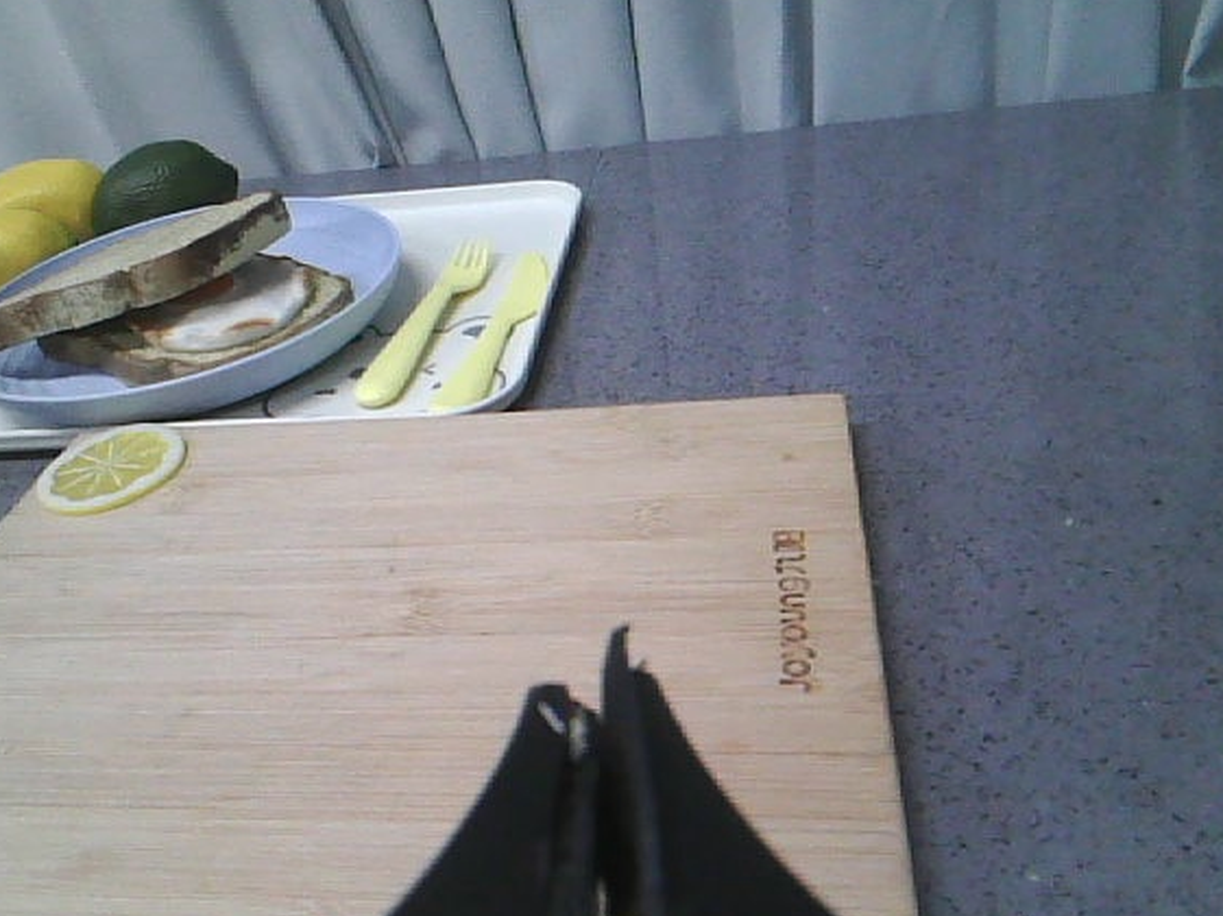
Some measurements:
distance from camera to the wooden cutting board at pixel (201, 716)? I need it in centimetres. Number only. 33
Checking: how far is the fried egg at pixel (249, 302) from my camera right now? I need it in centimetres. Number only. 51
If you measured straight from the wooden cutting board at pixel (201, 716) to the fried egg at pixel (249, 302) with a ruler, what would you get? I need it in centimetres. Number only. 24
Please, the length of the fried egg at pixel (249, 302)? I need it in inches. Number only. 3
